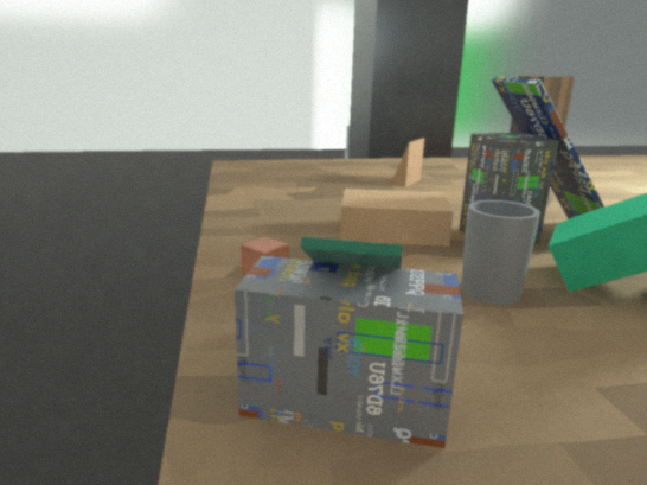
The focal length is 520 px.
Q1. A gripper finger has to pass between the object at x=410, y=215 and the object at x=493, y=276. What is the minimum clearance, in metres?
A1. 0.083

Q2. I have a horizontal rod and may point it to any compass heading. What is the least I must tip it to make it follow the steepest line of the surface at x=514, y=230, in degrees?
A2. 89

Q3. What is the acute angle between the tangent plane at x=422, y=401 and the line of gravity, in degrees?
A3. 0

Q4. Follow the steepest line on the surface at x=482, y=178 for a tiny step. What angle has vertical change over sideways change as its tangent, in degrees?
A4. 90

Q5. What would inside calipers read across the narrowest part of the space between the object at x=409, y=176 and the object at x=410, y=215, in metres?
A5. 0.188

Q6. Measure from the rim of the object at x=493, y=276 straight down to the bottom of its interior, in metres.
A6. 0.068

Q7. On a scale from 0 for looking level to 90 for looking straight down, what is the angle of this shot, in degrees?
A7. 20

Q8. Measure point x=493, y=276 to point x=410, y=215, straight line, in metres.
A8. 0.143

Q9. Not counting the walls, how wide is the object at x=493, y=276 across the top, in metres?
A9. 0.046

